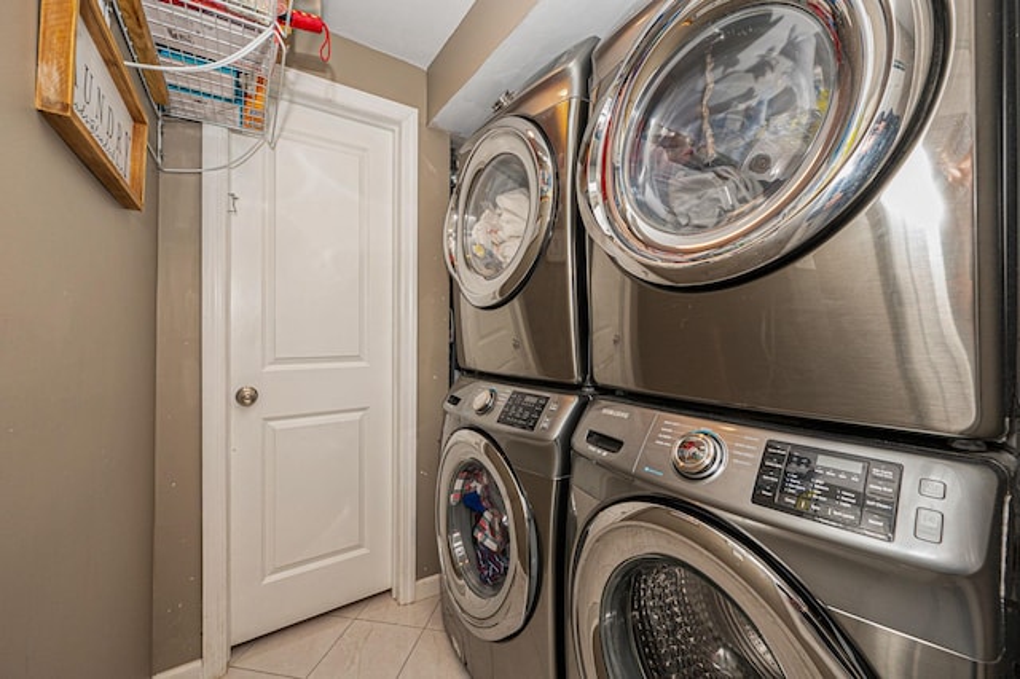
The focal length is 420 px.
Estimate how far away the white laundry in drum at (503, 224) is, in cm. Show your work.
Edge pixels: (524, 188), (476, 260)
Real size ≈ 29.7 cm
Size in the image = √((524 − 476)² + (260 − 188)²) = 87 px
Depth = focal length × real size / size in the image = 420 × 29.7 / 87 = 143.4 cm
